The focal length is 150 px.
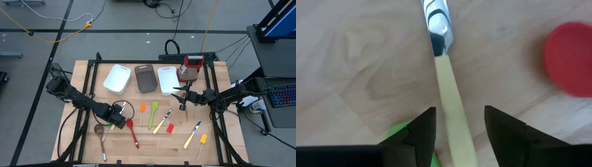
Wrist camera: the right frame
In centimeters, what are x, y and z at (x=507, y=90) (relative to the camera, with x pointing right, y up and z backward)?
(5.0, -0.5, -11.9)

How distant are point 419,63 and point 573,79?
108 mm

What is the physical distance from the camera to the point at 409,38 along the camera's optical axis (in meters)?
0.10

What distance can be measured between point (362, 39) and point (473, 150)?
0.378 feet

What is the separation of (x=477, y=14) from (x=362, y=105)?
0.11 meters

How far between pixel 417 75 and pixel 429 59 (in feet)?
0.05

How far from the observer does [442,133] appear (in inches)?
4.95

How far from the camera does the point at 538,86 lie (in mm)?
119

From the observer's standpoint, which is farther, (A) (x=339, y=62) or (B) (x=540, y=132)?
(A) (x=339, y=62)

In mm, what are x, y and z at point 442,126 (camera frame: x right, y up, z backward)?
(-1, -35, -124)

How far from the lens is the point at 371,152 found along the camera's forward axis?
35 mm

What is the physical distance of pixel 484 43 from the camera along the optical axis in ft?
0.36

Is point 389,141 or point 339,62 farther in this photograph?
point 339,62

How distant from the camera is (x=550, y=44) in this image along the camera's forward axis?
9.7 cm

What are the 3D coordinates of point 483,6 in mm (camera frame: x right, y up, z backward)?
(26, 51, -102)

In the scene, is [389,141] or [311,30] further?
[311,30]

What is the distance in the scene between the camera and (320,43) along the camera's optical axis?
10.3 cm

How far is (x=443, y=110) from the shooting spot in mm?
111

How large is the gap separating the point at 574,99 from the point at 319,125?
0.674 ft

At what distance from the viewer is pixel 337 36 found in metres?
0.10

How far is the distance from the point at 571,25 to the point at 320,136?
197 millimetres
